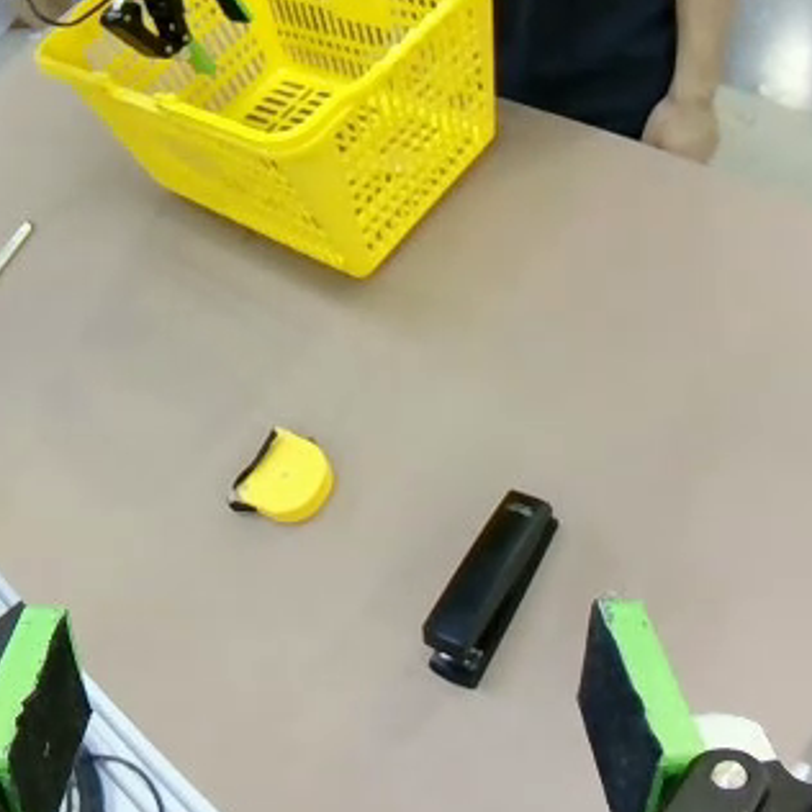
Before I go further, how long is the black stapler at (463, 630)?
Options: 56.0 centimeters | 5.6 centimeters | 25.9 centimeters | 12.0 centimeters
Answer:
12.0 centimeters
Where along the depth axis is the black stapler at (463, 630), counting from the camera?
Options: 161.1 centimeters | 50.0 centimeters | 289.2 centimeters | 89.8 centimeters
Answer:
50.0 centimeters
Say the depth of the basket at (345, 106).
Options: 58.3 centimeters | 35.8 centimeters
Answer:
58.3 centimeters
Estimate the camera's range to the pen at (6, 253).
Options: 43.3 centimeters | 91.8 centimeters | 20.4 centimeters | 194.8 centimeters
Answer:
91.8 centimeters
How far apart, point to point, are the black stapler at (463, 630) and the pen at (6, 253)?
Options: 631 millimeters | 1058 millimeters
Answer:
631 millimeters
